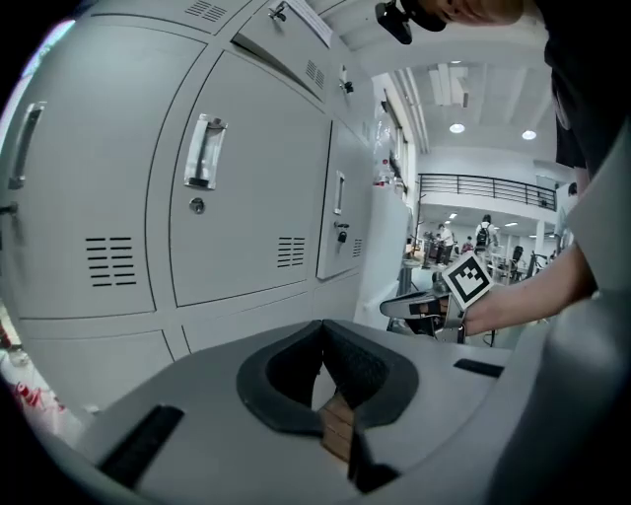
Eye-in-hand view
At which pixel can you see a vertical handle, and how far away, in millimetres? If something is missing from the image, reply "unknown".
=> (202, 153), 148 mm
